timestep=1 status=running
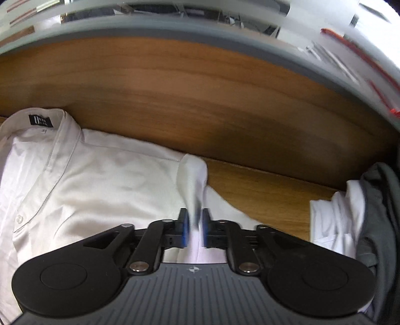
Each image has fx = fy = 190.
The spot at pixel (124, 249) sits 6.9 cm from the camera.
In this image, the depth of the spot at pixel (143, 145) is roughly 20.0 cm.
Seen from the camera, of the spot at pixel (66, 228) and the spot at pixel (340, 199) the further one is the spot at pixel (340, 199).
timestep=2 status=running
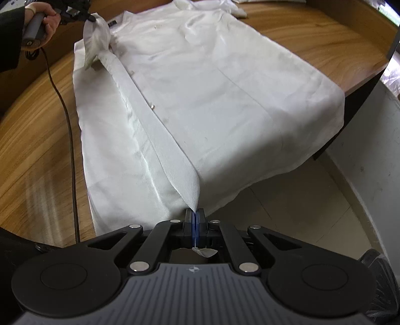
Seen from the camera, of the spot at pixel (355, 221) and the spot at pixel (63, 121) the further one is the spot at pixel (355, 221).
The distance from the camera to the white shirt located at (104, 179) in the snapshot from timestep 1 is 17.5 cm.
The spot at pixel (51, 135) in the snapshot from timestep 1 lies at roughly 18.3 cm from the camera.
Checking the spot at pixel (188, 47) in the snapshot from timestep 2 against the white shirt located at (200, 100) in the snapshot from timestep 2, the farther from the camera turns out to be the spot at pixel (188, 47) in the snapshot from timestep 2.
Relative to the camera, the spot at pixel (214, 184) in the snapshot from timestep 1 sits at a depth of 18.0 cm.
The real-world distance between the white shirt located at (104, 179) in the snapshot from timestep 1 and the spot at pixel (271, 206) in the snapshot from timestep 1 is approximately 17.2 cm.
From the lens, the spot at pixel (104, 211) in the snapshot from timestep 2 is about 17.9 cm away.
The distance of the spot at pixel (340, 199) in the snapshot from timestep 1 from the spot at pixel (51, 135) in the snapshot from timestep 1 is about 38.4 cm.
